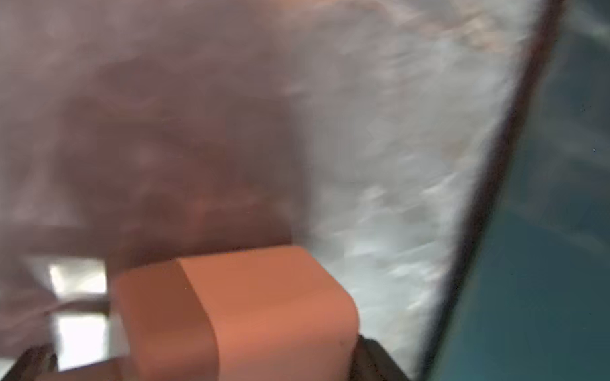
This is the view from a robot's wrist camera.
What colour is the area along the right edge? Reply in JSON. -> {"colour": "teal"}
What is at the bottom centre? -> An orange-red block
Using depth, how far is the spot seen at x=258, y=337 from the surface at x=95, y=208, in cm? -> Approx. 4.0 centimeters
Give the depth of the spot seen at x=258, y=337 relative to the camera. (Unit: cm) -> Approx. 8.7 centimeters
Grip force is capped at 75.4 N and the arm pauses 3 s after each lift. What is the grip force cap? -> The grip force is capped at 75.4 N.
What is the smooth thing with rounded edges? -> It is an orange-red, block-shaped object.
